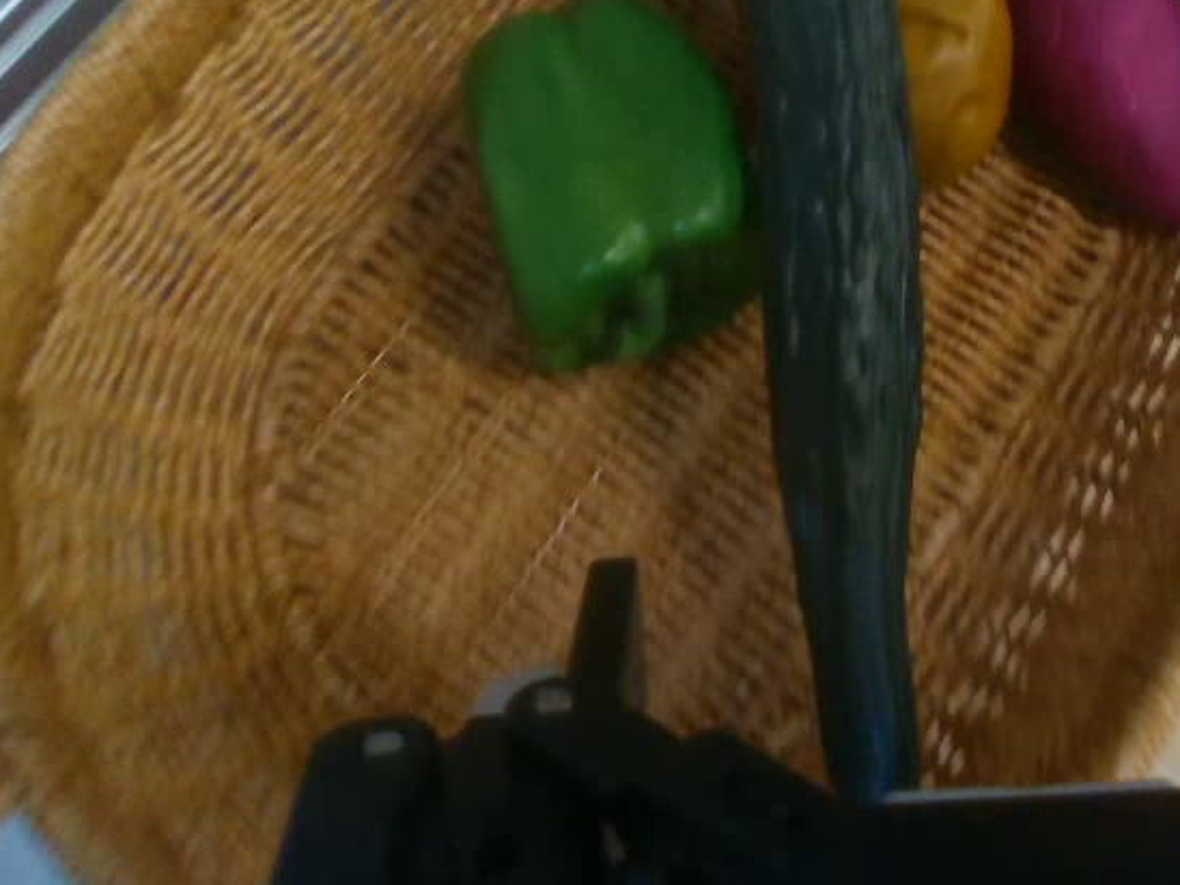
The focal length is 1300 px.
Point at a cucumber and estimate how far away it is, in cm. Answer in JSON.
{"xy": [836, 143], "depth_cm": 25.0}
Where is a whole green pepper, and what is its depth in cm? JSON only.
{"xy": [601, 110], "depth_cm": 29.1}
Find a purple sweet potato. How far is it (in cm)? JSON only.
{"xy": [1112, 76], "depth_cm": 32.8}
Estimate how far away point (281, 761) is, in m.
0.281
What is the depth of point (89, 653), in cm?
26.4
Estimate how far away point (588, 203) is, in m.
0.279
